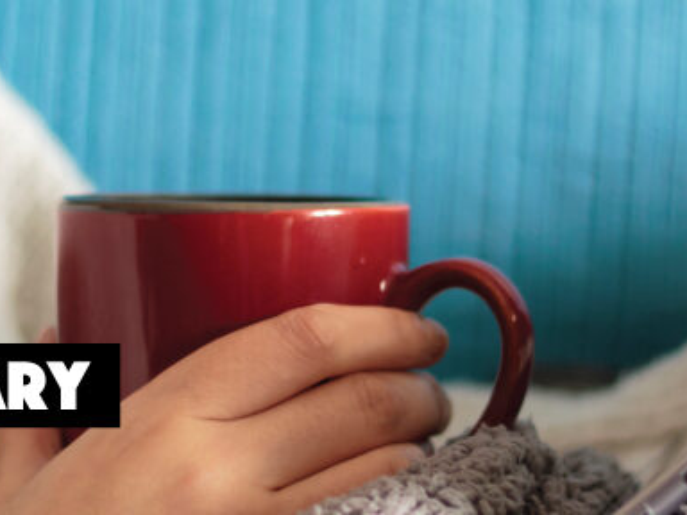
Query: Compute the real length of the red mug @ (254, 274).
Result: ~11.6cm
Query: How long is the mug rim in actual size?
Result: ~8.5cm
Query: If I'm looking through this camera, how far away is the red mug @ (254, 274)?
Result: ~36.4cm
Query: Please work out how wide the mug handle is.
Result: ~2.9cm
